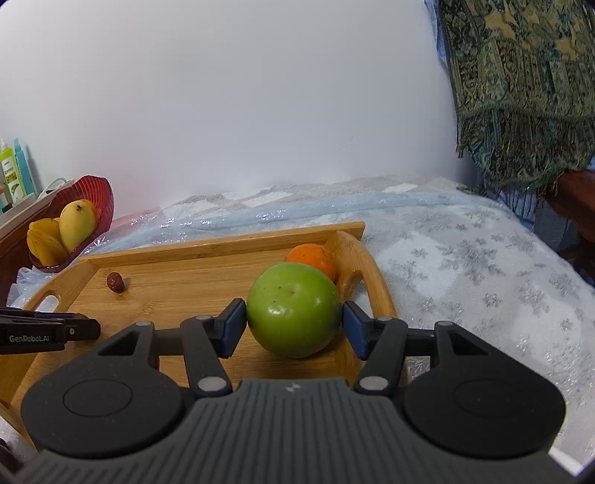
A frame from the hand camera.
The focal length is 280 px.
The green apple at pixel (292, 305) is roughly 5 centimeters across.
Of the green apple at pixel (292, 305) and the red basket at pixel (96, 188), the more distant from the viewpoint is the red basket.
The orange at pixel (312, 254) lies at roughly 21 centimeters from the camera.
